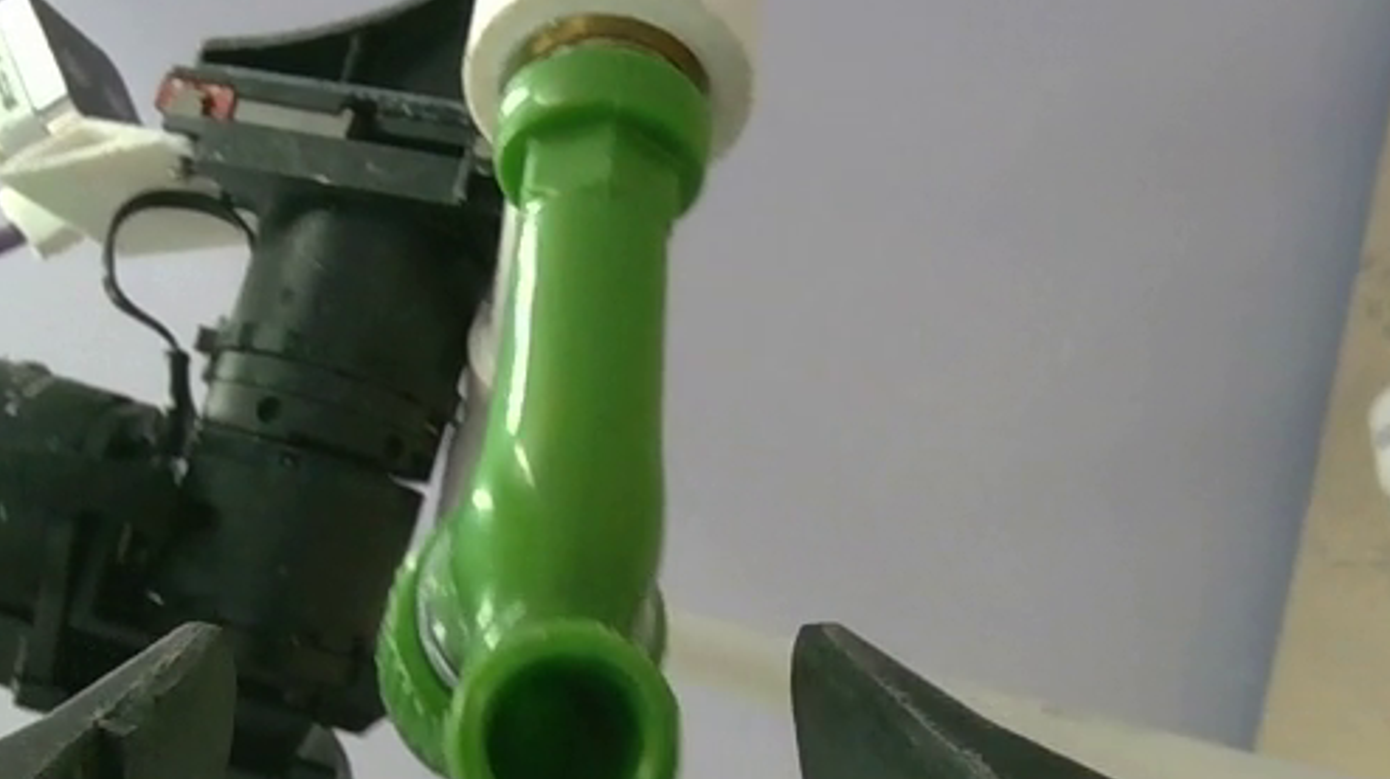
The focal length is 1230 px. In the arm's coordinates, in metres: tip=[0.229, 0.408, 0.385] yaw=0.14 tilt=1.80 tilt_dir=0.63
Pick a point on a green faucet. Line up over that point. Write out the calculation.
Green faucet: pixel (533, 704)
Where the gripper would land: right of the picture
Gap right in the picture ≈ -0.007 m
Gap up in the picture ≈ -0.038 m
Picture right, in the arm's axes = (cos(yaw), sin(yaw)) = (cos(0.14), sin(0.14)) = (0.990, 0.140)
Picture up, in the arm's axes = (-sin(yaw), cos(yaw)) = (-0.140, 0.990)
Move = gap right × picture right + gap up × picture up = -0.007 × (0.990, 0.140) + (-0.038) × (-0.140, 0.990) = (-0.002, -0.039) m
Goal = tip + move = (0.229, 0.408) + (-0.002, -0.039) = (0.227, 0.369) m
Distance to move = √((-0.002)² + (-0.039)²) = 0.039 m
Lined up already (within 0.02 m)? 0.039 ≥ 0.02, so no
